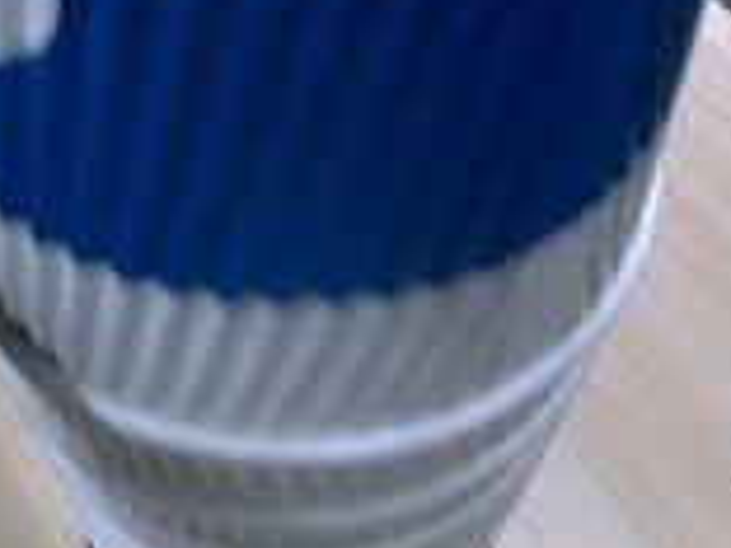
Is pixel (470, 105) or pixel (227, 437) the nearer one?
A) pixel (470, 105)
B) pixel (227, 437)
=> A) pixel (470, 105)
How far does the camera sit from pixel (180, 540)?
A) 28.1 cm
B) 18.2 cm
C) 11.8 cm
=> C) 11.8 cm
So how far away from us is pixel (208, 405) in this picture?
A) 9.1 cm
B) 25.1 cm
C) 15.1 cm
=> A) 9.1 cm
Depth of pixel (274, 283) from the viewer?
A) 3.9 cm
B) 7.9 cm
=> B) 7.9 cm
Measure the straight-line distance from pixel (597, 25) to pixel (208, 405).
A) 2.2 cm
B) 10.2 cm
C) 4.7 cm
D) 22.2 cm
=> C) 4.7 cm
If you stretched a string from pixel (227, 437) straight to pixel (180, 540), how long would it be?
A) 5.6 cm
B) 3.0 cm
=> B) 3.0 cm
